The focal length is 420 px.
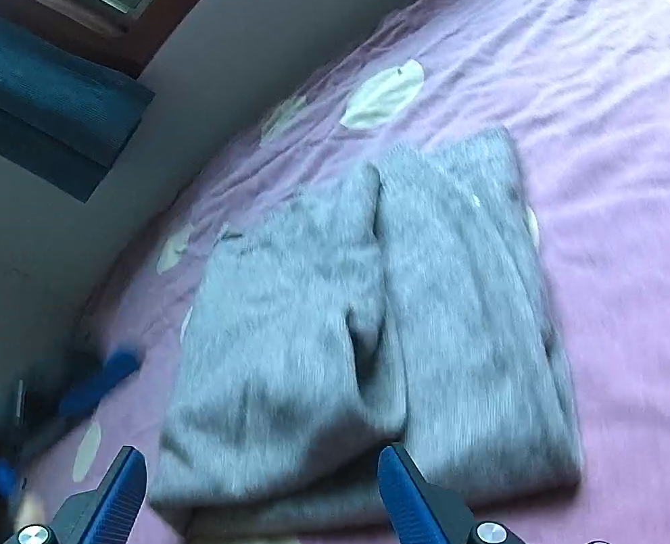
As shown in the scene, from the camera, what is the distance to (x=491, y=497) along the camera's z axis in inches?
5.49

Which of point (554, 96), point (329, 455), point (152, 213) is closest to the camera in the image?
point (329, 455)

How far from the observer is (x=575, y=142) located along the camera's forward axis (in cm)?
21.9

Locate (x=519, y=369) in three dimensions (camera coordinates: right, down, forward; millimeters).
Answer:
(75, 35, 152)

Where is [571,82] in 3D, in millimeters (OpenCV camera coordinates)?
(174, -144, 245)

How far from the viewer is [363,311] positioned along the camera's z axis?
218 millimetres

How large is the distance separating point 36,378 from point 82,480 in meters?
0.450

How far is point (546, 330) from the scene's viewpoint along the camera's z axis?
16.2cm

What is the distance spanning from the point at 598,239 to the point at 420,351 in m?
0.111

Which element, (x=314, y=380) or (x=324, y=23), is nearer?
(x=314, y=380)

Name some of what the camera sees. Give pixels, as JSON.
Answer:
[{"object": "bed", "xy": [664, 231]}]

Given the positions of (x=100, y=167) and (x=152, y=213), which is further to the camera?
(x=152, y=213)

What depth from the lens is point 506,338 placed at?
0.543 feet

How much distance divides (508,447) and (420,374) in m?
0.067

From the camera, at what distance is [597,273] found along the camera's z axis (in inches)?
6.72

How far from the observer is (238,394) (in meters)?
0.224

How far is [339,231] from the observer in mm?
284

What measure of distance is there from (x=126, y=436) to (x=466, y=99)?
0.486 meters
